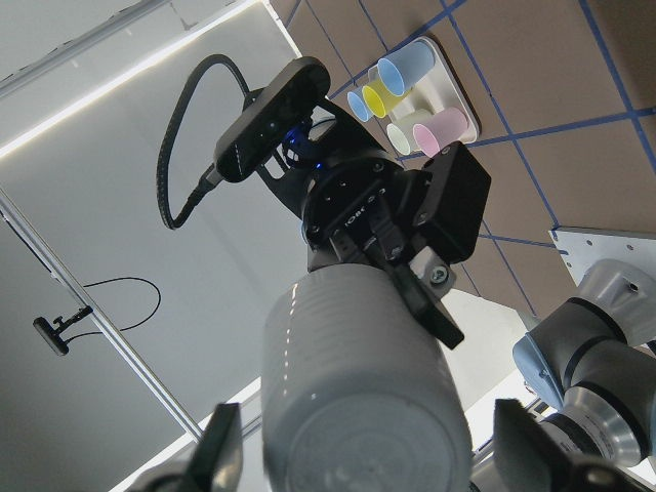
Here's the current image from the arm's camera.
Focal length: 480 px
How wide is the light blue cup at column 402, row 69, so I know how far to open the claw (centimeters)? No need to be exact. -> Around 6 cm
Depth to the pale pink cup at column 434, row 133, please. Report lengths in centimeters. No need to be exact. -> Around 88 cm
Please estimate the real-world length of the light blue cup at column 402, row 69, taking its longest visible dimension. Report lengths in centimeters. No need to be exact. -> Around 11 cm
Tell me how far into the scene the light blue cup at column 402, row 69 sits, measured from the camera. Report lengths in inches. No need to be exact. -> Around 33 in
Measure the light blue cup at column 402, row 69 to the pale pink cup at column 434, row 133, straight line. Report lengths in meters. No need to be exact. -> Around 0.13 m
